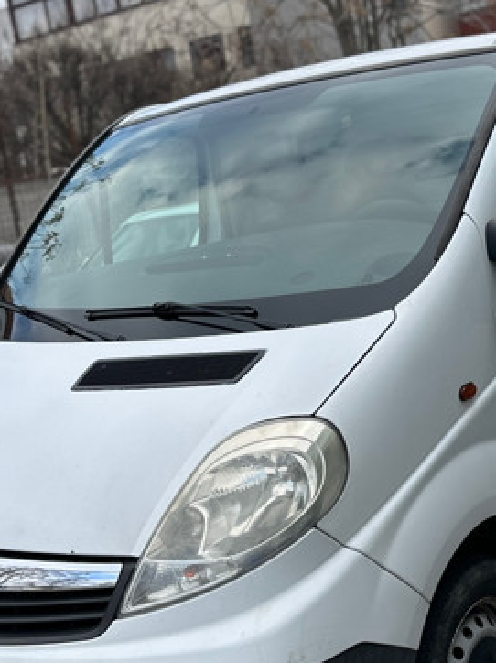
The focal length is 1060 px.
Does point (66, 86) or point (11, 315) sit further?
point (66, 86)

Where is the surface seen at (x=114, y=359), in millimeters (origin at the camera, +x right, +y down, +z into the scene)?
(-329, 74, 2662)

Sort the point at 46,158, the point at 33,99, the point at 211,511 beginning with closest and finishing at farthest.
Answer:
the point at 211,511 < the point at 46,158 < the point at 33,99

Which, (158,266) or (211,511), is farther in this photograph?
(158,266)

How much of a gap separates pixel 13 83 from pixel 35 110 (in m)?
1.19

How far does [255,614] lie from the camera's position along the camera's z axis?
209 cm

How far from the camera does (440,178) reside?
2881 mm

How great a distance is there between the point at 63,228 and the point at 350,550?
186 centimetres

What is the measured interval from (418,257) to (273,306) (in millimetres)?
380

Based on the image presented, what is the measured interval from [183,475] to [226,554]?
194mm

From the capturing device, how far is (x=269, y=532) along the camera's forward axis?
215cm

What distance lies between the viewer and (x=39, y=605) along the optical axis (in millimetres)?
2266

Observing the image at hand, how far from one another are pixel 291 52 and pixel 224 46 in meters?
6.34

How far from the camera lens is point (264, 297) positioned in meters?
2.75

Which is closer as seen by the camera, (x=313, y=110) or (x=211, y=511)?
(x=211, y=511)

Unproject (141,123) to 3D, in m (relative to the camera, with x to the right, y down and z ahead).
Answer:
(-0.38, -0.74, 3.98)

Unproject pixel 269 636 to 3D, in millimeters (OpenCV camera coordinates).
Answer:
(42, 603, 2051)

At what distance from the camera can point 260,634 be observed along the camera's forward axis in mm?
2053

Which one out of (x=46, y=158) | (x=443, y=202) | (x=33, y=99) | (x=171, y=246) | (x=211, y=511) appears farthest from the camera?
(x=33, y=99)

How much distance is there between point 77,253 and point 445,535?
1633 mm

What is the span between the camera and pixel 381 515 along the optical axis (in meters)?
2.26

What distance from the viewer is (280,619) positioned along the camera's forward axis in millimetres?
2067

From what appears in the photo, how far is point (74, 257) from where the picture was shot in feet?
11.3
